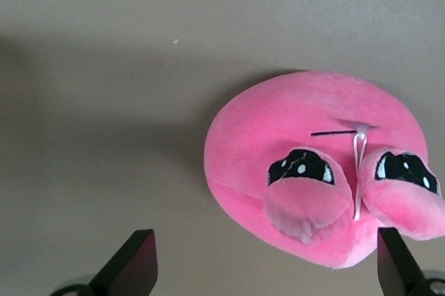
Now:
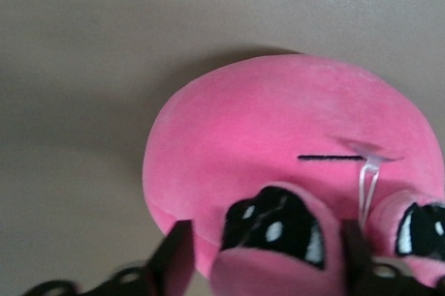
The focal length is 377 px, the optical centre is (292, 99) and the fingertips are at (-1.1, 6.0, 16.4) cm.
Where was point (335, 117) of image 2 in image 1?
[335, 107]
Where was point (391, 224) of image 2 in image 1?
[372, 163]
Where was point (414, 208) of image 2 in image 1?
[388, 154]
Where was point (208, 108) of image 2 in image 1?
[247, 112]
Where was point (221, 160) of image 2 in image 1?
[260, 142]
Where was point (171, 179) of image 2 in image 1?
[227, 161]
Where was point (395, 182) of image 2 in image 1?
[379, 144]
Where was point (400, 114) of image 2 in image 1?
[383, 104]
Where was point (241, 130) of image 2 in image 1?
[271, 121]
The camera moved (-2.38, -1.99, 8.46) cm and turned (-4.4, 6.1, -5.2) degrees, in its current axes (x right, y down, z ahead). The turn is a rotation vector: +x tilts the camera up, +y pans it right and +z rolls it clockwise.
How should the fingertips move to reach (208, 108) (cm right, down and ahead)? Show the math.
In image 1: (247, 112)
Lens distortion: small
With the camera's turn undone = (247, 112) rotated by (4.4, -6.1, 5.2) degrees = (206, 77)
Disparity in y = 77 - 108 = -31 px
Pixels from centre = 77 - 99 = -22 px
Depth = (focal length × move down - pixels from centre × move ahead) / disparity = (377 × (-1.99) - (-22) × 8.46) / (-31) = (-750.23 - (-186.12)) / (-31) = -564.11 / (-31) = 18.2 cm
Right of the camera = (x - centre x) × depth / focal length = (208 - 292) × 18.2 / 377 = -4.1 cm
Down from the camera = (y - centre y) × depth / focal length = (108 - 99) × 18.2 / 377 = 0.4 cm
From the fingertips = (right, down, depth) - fingertips = (-4.1, 0.4, 18.2) - (-1.1, 6.0, 16.4) = (-3.0, -5.6, 1.8) cm
If I closed now, would that point be between the fingertips? no
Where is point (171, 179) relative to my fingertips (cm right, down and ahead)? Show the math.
In image 1: (227, 161)
Lens distortion: small
With the camera's turn undone = (227, 161) rotated by (4.4, -6.1, 5.2) degrees = (181, 125)
Disparity in y = 125 - 179 = -54 px
Pixels from centre = 125 - 99 = 26 px
Depth = (focal length × move down - pixels from centre × move ahead) / disparity = (377 × (-1.99) - 26 × 8.46) / (-54) = (-750.23 - 219.96) / (-54) = -970.19 / (-54) = 18.0 cm
Right of the camera = (x - centre x) × depth / focal length = (171 - 292) × 18.0 / 377 = -5.8 cm
Down from the camera = (y - centre y) × depth / focal length = (179 - 99) × 18.0 / 377 = 3.8 cm
From the fingertips = (right, down, depth) - fingertips = (-5.8, 3.8, 18.0) - (-1.1, 6.0, 16.4) = (-4.7, -2.2, 1.6) cm
If I closed now, would that point be between the fingertips? no
